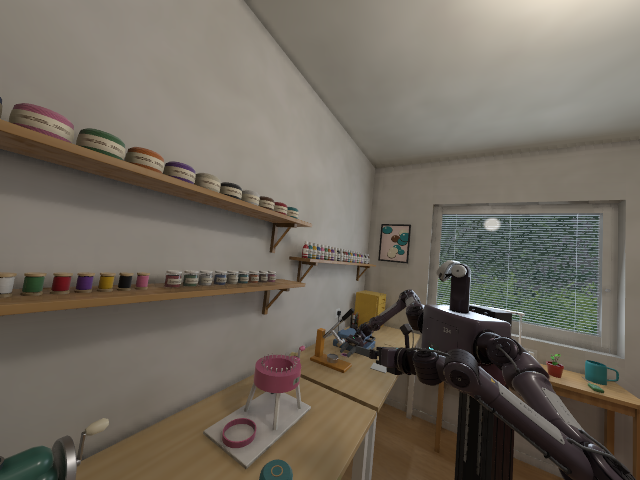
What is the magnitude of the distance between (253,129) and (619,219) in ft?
9.022

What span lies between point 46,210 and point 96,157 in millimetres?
224

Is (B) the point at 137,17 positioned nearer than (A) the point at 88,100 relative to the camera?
No

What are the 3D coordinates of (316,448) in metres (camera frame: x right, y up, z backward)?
(-0.012, -0.718, -0.788)

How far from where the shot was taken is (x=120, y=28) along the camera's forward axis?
0.690m

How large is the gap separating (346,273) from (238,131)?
60.79 inches

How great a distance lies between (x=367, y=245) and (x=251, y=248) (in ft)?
5.749

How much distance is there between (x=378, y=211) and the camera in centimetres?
267.9

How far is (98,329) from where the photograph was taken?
0.683 meters

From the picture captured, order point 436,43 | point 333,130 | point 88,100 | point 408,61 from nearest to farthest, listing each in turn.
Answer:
point 88,100 → point 436,43 → point 408,61 → point 333,130

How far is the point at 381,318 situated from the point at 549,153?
2071 mm

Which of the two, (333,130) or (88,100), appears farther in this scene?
(333,130)

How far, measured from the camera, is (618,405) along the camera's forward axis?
4.563 ft

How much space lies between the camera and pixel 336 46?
1233mm

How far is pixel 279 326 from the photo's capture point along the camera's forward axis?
1.396 meters

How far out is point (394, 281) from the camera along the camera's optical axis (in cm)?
249.2

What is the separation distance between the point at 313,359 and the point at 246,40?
1.754 metres

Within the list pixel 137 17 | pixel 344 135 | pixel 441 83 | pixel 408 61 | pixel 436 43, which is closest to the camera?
pixel 137 17

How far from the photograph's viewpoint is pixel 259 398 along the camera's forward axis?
1003mm

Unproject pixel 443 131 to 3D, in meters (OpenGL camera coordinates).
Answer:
(1.016, 0.892, -1.881)

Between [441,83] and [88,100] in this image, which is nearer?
[88,100]

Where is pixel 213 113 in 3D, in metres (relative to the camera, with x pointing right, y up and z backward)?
(-0.446, 0.530, -0.958)

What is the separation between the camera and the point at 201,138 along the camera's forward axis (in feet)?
3.018
